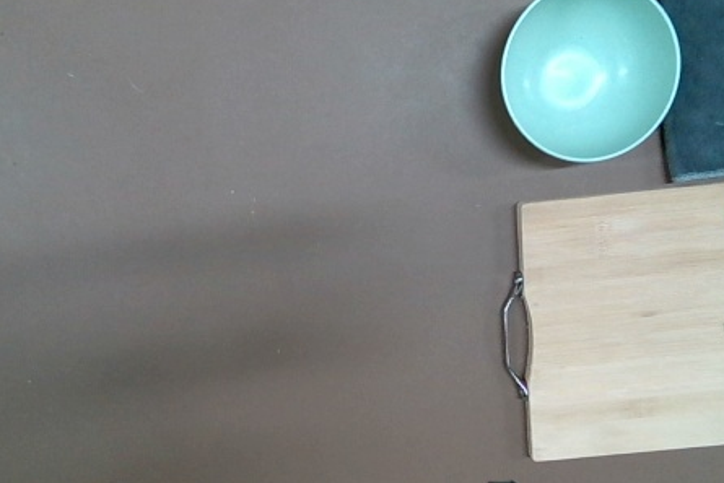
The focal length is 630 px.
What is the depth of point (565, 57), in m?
0.503
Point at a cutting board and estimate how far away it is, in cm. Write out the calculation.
Pixel: (667, 326)
Edges: (687, 187), (708, 445)
Size in the image = √((708 − 687)² + (445 − 187)²) = 259 px
Real size ≈ 23.5 cm
Distance = focal length × real size ÷ size in the image = 630 × 23.5 ÷ 259 = 57.2 cm
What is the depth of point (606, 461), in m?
0.578
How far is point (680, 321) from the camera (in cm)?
54.3
